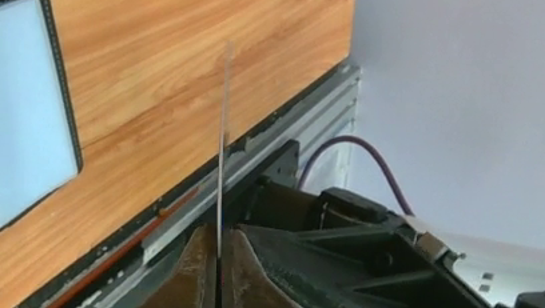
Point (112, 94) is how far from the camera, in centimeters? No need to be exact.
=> 33 centimeters
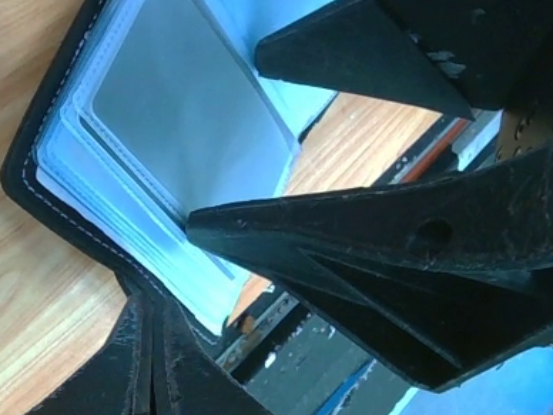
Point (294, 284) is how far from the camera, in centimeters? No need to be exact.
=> 17 centimeters
